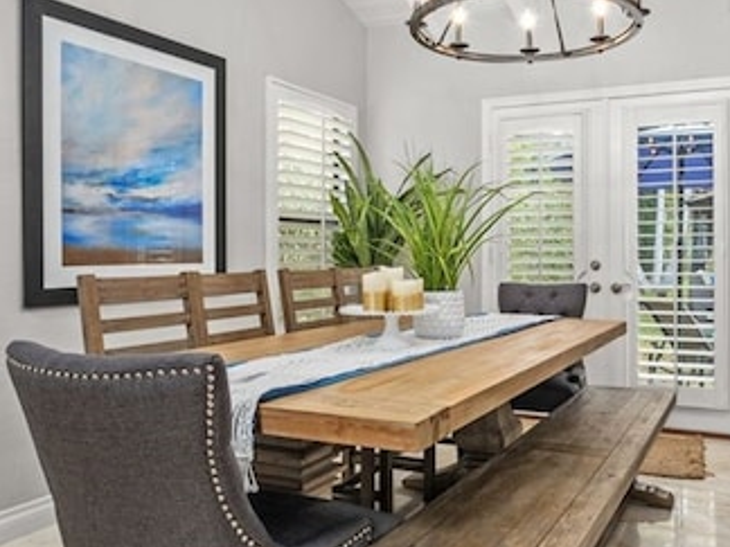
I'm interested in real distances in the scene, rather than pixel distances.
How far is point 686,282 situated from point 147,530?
3680mm

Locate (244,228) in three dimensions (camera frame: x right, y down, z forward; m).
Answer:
(-0.65, -0.25, 4.15)

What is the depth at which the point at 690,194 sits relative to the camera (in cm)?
416

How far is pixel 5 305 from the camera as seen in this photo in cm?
301

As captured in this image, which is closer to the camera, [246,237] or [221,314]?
[221,314]

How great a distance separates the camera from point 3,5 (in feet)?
9.71

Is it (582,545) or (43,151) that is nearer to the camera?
(582,545)

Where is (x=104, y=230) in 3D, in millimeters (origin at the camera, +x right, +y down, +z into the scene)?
(-1116, -192, 3363)

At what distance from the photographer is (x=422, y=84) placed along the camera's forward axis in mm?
5032

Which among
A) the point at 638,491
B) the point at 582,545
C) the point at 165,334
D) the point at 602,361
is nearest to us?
the point at 582,545

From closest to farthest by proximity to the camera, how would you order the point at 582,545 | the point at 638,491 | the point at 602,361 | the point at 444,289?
the point at 582,545
the point at 444,289
the point at 638,491
the point at 602,361

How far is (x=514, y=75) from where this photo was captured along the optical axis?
467 centimetres

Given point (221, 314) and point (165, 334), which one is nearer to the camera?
point (221, 314)

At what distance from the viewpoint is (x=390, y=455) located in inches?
105

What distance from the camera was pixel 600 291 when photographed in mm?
4433

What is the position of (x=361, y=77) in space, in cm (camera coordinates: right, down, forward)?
(0, -140, 520)

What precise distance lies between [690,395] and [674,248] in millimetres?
895

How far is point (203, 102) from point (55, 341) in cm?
138

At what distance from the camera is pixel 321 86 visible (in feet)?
15.6

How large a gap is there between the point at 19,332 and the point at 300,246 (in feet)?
6.02

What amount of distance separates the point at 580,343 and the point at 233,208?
7.64 feet

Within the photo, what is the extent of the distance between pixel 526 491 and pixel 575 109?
318 cm

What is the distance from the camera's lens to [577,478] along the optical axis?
1.98 m
